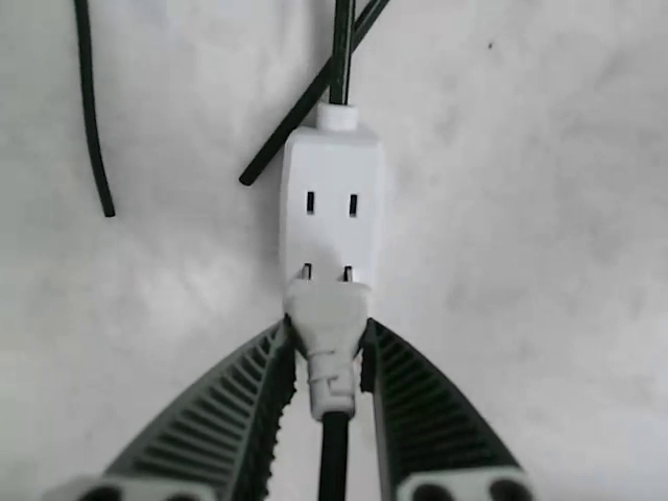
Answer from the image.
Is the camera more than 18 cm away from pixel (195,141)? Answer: no
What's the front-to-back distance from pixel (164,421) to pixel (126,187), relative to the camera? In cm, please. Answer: 6.2
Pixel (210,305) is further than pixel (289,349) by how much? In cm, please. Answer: 4.8
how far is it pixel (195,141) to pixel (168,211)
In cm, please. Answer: 2.5
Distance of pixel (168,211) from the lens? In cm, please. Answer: 15.3
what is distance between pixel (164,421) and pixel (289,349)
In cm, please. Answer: 3.7
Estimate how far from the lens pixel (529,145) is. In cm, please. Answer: 14.6
